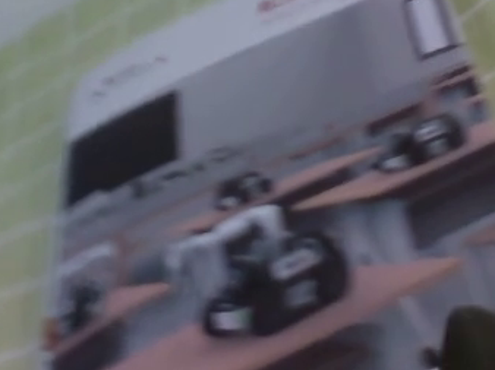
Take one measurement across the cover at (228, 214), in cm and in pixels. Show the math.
Actual size ≈ 21.1 cm
Edges: (56, 282), (490, 112)
Apparent size = √((490 - 56)² + (282 - 112)²) = 466 px
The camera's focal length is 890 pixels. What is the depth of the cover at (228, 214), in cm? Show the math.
Distance from the camera = focal length × actual size / apparent size = 890 × 21.1 / 466 = 40.3 cm
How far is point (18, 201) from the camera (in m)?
0.516
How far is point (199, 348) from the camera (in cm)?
34.9
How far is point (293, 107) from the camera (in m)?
0.405
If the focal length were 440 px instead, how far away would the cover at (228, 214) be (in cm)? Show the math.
Distance from the camera = focal length × actual size / apparent size = 440 × 21.1 / 466 = 19.9 cm
